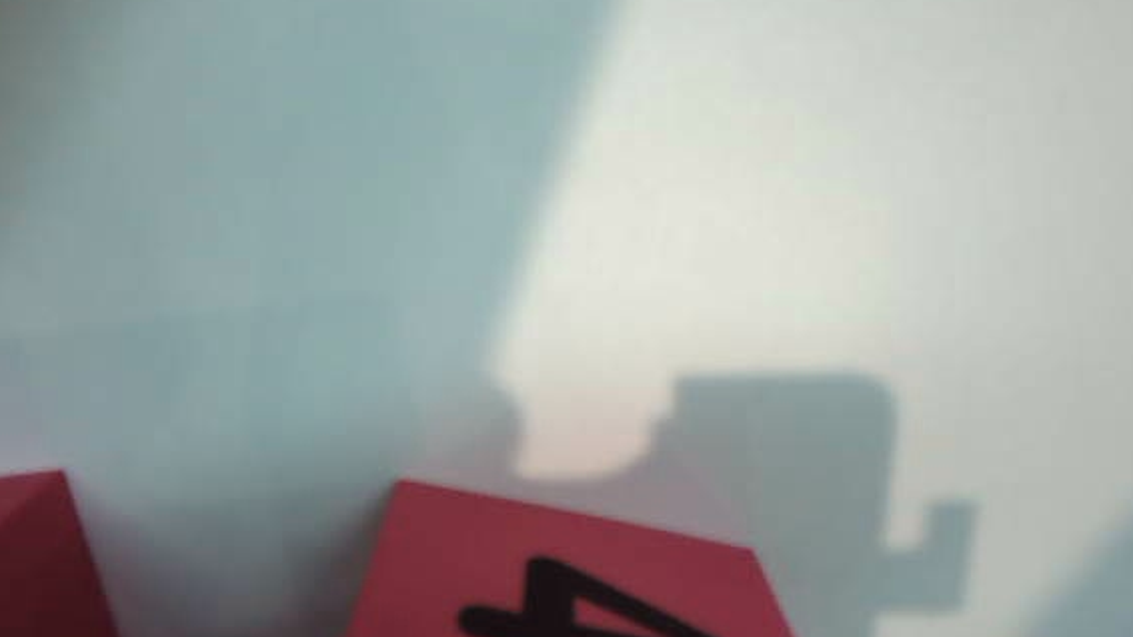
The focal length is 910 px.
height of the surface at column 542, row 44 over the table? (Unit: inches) About 0.0 in.
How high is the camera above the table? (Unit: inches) About 4.5 in.
